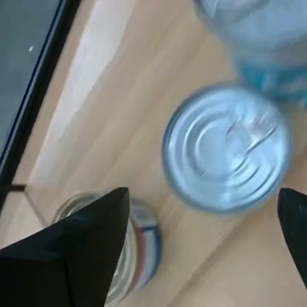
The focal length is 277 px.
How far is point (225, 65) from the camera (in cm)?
23.1
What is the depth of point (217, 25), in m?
0.114
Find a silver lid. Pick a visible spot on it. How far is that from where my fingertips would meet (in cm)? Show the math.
Where the fingertips would meet: pixel (200, 204), depth ≈ 11.0 cm
Silver lid: pixel (228, 146), depth ≈ 16.5 cm
Forward = object depth - fingertip depth = 16.5 - 11.0 = 5.5 cm
Right of the fingertips ≈ 2.2 cm
Down from the fingertips ≈ -2.5 cm
Straight-line distance = sqrt(forward^2 + right^2 + down^2) = sqrt(5.5^2 + 2.2^2 + (-2.5)^2) = 6.4 cm
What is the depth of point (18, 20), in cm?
191.2
